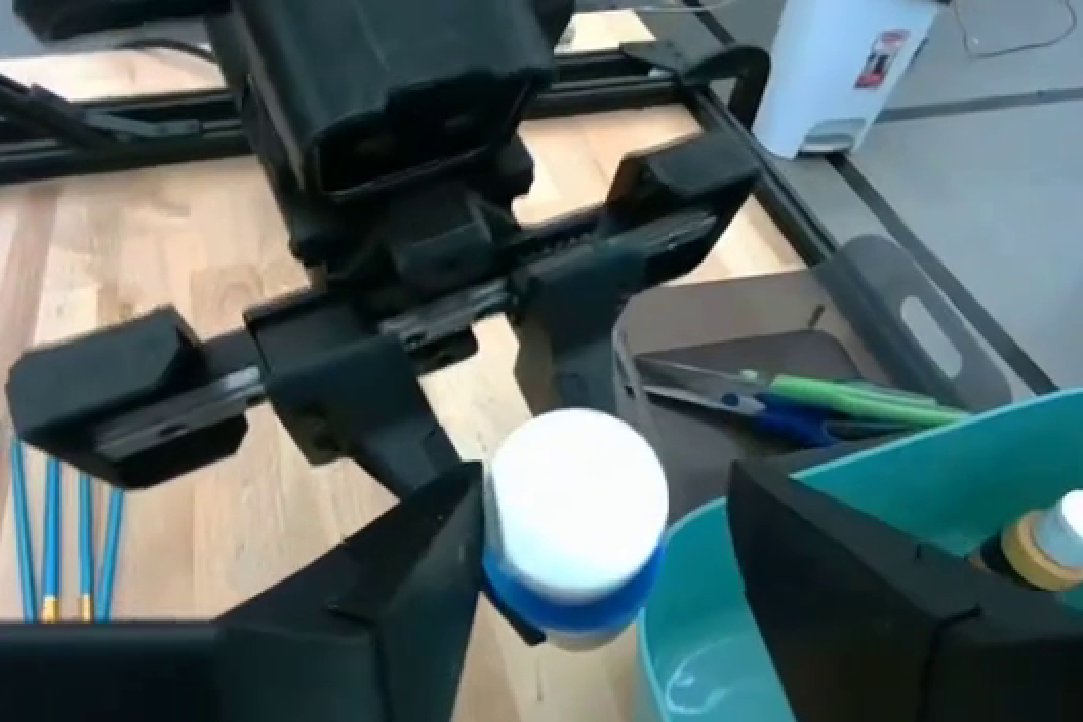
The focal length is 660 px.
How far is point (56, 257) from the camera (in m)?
0.455
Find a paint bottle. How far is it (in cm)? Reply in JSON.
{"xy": [1045, 552], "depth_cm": 28.6}
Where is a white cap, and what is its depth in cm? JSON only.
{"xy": [575, 474], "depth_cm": 10.0}
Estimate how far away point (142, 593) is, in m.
0.327
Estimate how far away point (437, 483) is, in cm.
9.5
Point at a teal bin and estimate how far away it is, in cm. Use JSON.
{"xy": [944, 483], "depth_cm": 31.8}
